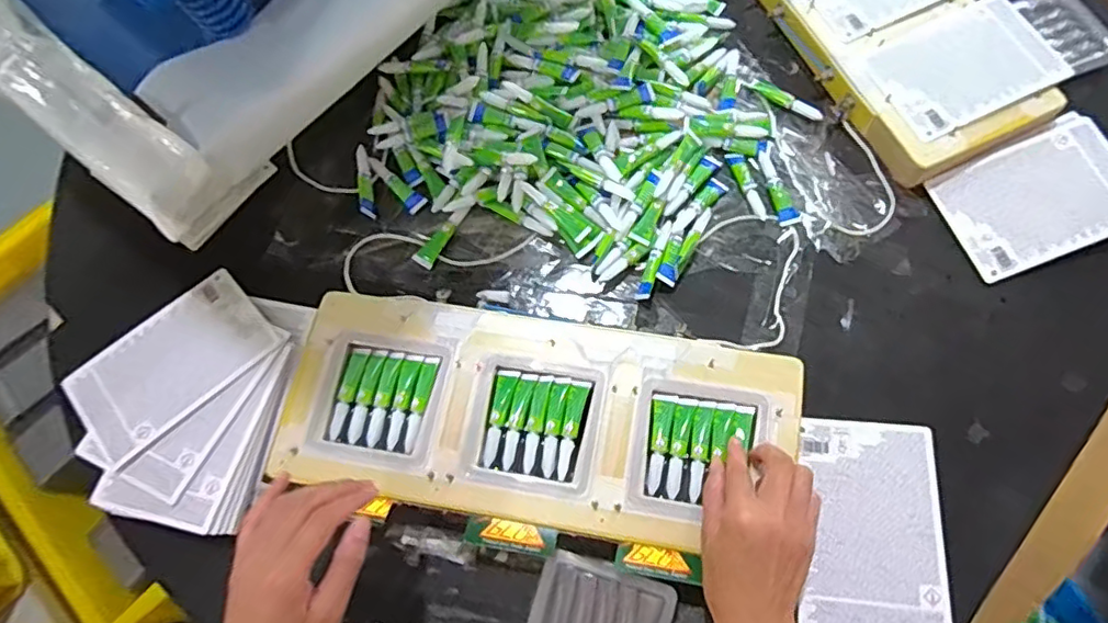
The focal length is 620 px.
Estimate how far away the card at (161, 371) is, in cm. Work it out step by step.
Edges: (77, 451), (263, 314)
Physical span ~ 21.2 cm
Span in the image = sqrt((263 - 77)**2 + (451 - 314)**2) = 231 px
Distance = focal length * physical span / span in the image = 620 * 21.2 / 231 = 56.9 cm
